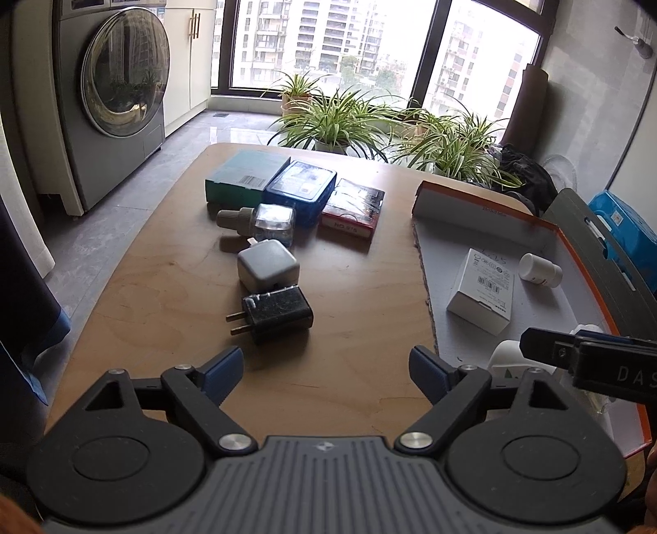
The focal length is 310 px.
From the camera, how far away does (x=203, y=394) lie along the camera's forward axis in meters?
0.079

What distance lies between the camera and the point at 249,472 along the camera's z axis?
0.049 metres

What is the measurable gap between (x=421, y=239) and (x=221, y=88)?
1.884m

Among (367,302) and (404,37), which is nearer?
(367,302)

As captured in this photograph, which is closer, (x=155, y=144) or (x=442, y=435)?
(x=442, y=435)

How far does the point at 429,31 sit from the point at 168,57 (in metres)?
1.399

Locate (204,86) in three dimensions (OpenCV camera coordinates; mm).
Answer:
(-724, -1147, 1440)

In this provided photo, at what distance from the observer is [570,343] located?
4.54 inches

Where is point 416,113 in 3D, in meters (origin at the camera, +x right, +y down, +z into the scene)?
(0.496, -0.934, 1.483)

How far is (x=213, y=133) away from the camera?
1374 mm

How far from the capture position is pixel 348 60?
1461 mm

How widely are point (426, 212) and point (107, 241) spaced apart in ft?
2.871

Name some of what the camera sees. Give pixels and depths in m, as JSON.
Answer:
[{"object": "red box", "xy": [353, 209], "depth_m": 0.320}, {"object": "black plug adapter", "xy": [277, 314], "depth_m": 0.210}, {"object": "white cube charger", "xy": [267, 266], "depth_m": 0.230}, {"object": "wooden table", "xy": [173, 295], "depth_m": 0.230}, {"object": "teal box", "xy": [246, 175], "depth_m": 0.316}, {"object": "blue box", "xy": [302, 189], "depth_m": 0.307}]

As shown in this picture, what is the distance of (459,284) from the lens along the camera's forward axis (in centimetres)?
25.6

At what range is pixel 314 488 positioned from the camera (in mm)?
46

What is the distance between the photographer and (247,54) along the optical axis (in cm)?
145.2

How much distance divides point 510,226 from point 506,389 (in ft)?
1.152

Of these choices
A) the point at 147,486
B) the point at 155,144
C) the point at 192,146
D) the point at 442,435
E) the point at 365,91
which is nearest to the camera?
the point at 147,486
